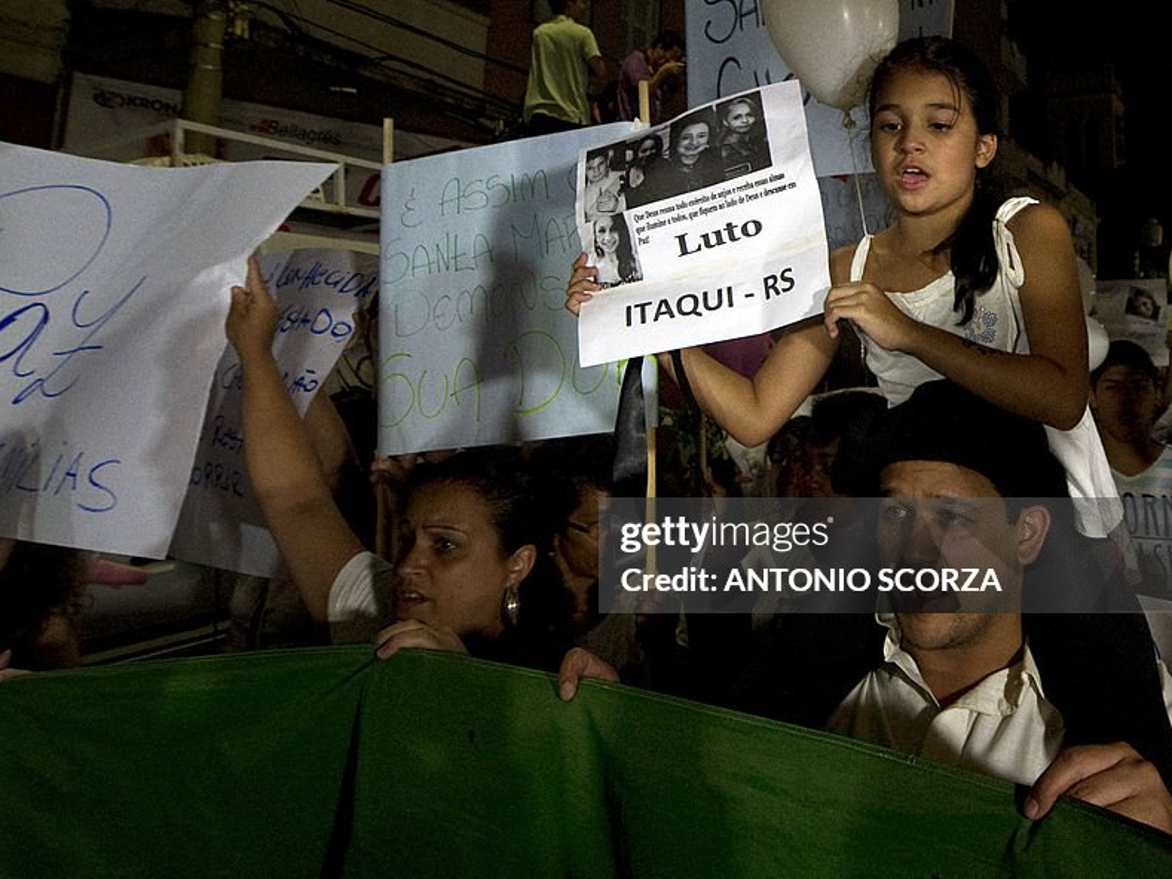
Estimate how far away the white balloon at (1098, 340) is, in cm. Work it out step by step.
Edges: (1091, 316), (1094, 371)
True size ≈ 18.1 cm
Apparent size = √((1094 - 1091)² + (371 - 316)²) = 55 px
Focal length ≈ 1120 px
Depth = focal length × true size / apparent size = 1120 × 18.1 / 55 = 368.6 cm
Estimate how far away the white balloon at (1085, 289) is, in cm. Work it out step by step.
Edges: (1078, 256), (1088, 316)
True size ≈ 21.1 cm
Apparent size = √((1088 - 1078)² + (316 - 256)²) = 61 px
Depth = focal length × true size / apparent size = 1120 × 21.1 / 61 = 387.4 cm
